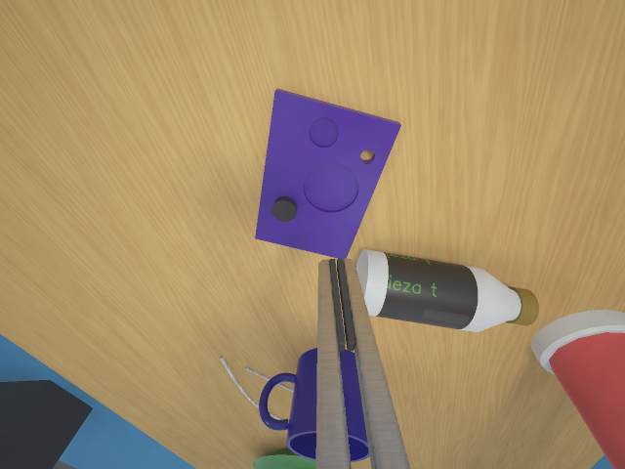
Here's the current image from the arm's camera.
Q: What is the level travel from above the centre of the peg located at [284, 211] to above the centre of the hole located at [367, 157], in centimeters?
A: 7.1 cm
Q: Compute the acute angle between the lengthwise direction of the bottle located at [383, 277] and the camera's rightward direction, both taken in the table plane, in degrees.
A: 8 degrees
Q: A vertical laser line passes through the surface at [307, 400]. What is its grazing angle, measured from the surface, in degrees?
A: 1 degree
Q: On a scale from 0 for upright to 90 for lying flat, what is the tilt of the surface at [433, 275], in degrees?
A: 16 degrees
